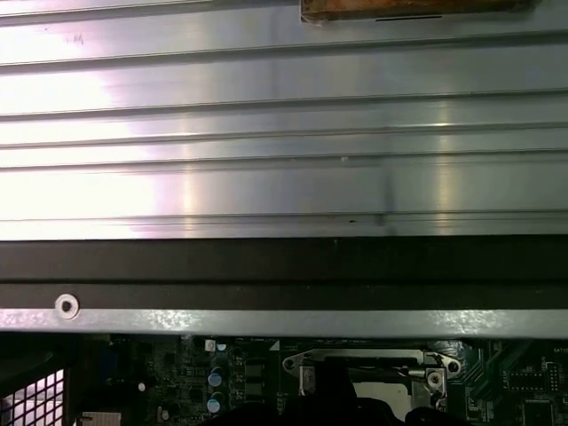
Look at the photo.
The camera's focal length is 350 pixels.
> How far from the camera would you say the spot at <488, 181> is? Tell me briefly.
The spot at <488, 181> sits about 24.1 cm away.
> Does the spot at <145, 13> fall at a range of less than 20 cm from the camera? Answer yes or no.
no
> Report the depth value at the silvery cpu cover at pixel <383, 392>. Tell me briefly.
Looks like 19.6 cm.
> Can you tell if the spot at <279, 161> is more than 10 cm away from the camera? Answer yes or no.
yes
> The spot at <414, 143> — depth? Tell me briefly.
The spot at <414, 143> sits about 24.2 cm away.
